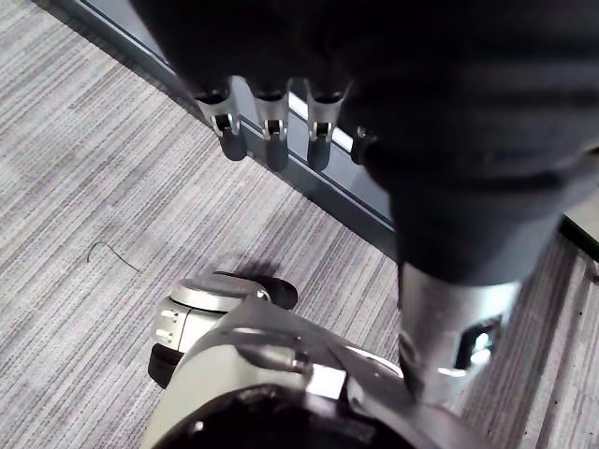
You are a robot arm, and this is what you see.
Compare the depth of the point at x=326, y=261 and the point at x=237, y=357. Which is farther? The point at x=326, y=261.
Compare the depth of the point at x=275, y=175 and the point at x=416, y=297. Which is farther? The point at x=275, y=175.
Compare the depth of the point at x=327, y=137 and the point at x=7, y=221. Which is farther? The point at x=7, y=221.
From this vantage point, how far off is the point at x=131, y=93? 591 millimetres.
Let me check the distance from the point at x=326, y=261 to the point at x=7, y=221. 593 millimetres.
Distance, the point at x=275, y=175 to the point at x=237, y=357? 538 millimetres.
